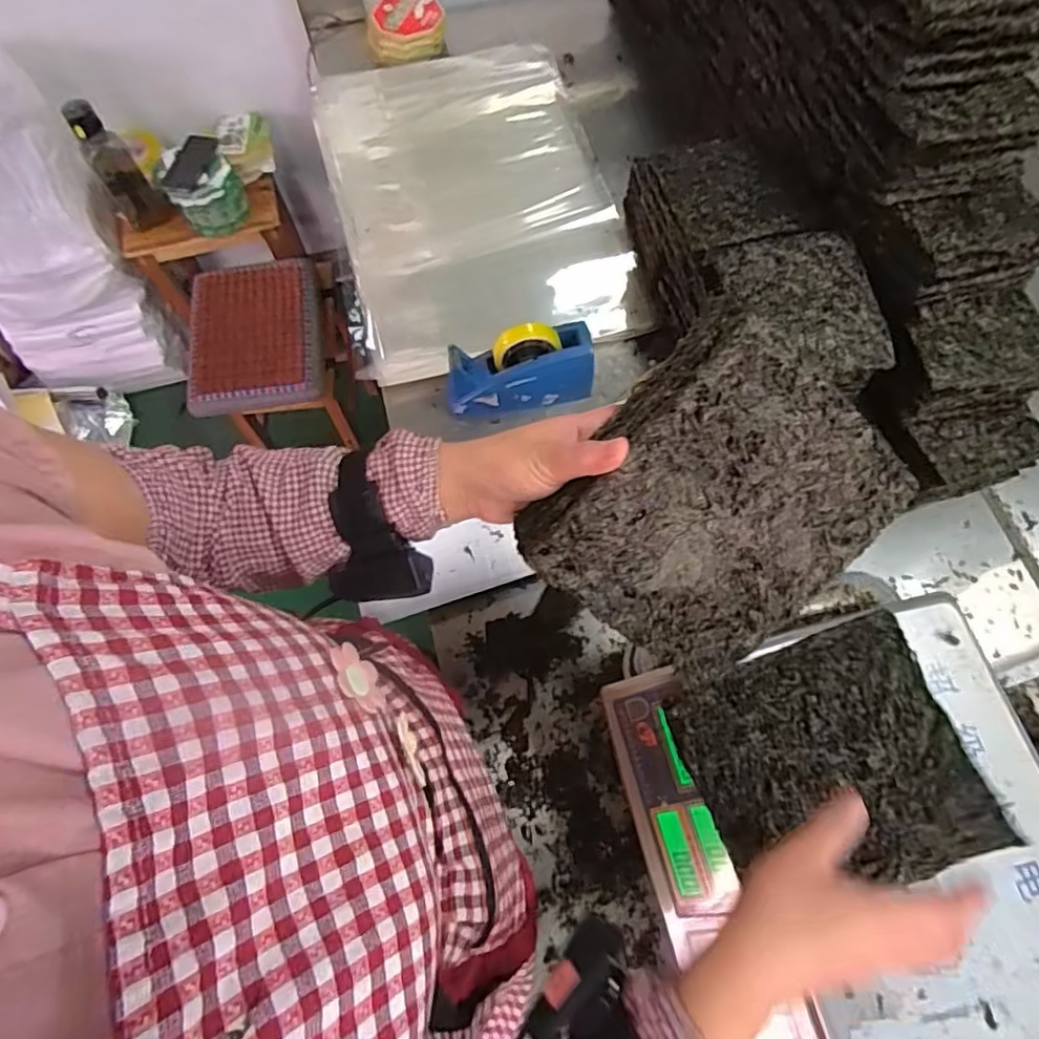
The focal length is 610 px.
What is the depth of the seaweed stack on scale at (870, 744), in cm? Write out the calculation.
Edges: (798, 642), (914, 883)
Physical size ~ 20.2 cm
Size in the image = sqrt((914 - 798)**2 + (883 - 642)**2) = 267 px
Depth = focal length * physical size / size in the image = 610 * 20.2 / 267 = 46.1 cm
